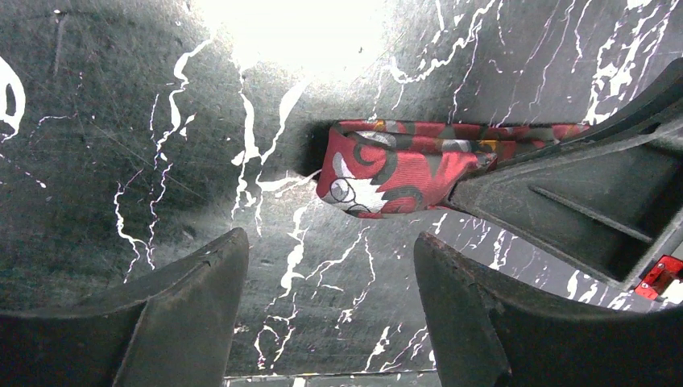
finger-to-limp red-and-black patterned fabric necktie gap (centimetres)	4.4
